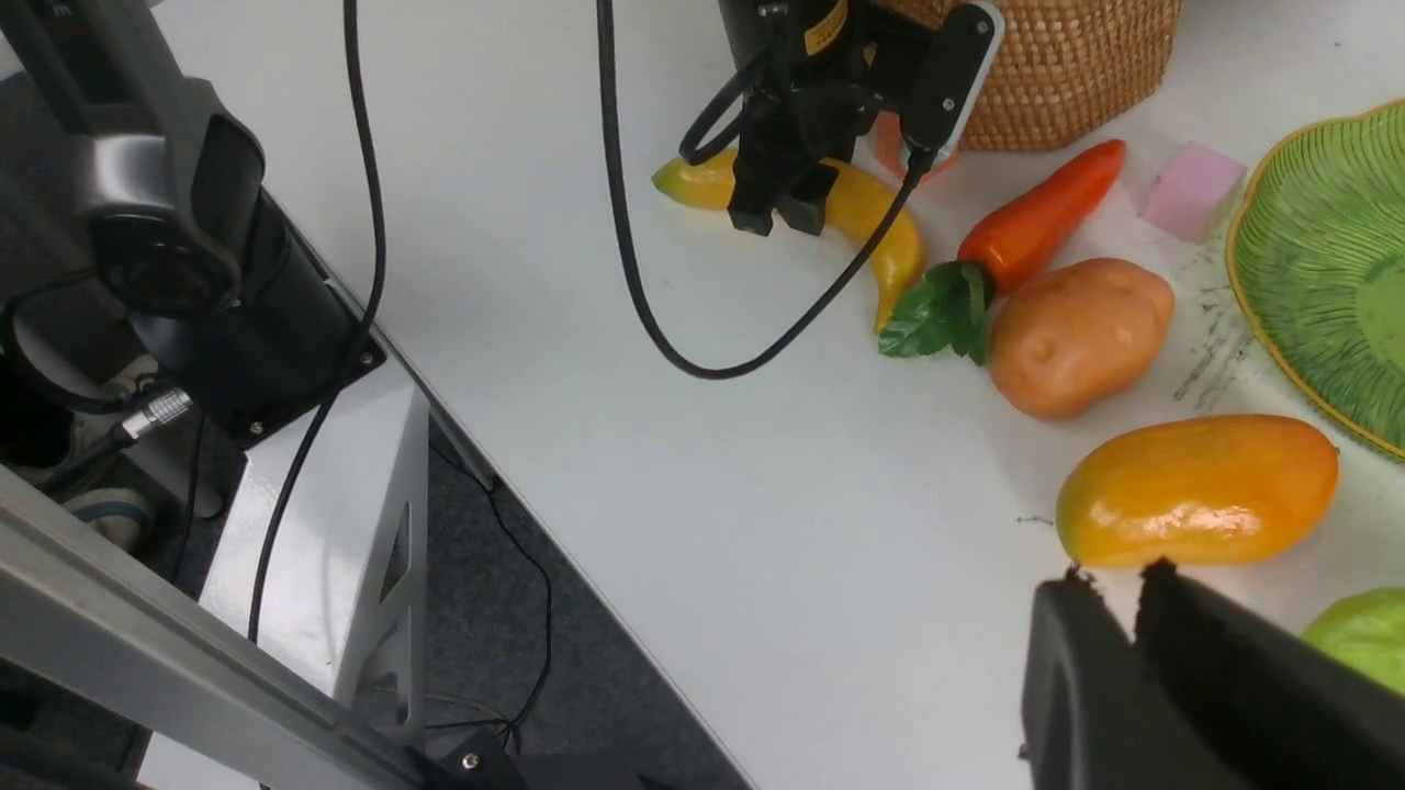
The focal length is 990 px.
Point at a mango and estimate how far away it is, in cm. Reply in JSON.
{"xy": [1196, 489], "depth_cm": 41.6}
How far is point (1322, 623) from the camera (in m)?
0.41
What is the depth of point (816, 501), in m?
0.50
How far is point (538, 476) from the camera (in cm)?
53.1
